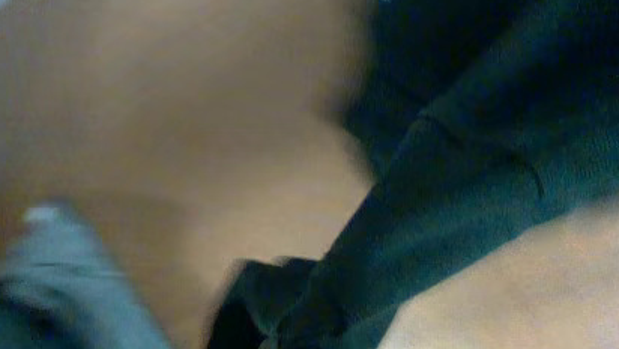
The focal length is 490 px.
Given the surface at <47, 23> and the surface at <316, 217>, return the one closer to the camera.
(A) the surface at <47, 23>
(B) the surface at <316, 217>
(B) the surface at <316, 217>
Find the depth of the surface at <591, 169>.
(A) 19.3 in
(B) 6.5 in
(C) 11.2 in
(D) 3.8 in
(C) 11.2 in
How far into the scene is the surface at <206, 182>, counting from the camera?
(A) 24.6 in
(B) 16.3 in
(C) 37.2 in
(B) 16.3 in
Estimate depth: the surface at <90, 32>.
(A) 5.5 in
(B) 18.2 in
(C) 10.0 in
(B) 18.2 in
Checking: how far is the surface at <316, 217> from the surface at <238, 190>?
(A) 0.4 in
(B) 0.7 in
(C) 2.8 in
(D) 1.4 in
(C) 2.8 in
